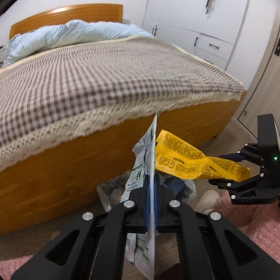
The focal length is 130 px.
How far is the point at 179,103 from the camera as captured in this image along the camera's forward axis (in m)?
0.30

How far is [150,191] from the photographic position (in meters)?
0.10

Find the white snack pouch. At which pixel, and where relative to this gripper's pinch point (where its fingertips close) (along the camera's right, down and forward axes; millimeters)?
(150,168), offset (-1, -14, -10)

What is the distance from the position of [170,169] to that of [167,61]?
42.7 cm

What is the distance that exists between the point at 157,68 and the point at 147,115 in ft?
0.49

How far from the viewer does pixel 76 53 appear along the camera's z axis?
0.43m

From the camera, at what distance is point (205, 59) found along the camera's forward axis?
44.14 inches

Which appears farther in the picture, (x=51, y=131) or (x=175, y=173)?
(x=175, y=173)

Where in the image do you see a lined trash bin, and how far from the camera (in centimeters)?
(113, 189), 39.0 centimeters

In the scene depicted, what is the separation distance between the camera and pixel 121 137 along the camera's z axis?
0.27 metres

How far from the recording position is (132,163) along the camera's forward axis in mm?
381

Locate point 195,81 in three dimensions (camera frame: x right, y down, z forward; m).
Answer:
(0.152, -0.168, 0.323)

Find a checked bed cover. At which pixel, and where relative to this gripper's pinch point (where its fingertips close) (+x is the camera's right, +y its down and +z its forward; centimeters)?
[88, 82], offset (-10.4, -14.3, 7.8)

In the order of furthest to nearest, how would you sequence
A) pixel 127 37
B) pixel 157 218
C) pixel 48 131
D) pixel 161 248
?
pixel 127 37
pixel 161 248
pixel 48 131
pixel 157 218

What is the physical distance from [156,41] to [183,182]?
0.98m

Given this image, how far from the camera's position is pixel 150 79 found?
0.820 ft

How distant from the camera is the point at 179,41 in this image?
1296 millimetres

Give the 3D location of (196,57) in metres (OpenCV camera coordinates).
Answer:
(0.381, -0.588, 0.740)

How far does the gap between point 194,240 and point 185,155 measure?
20.4 cm

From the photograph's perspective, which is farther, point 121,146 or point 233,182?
point 121,146
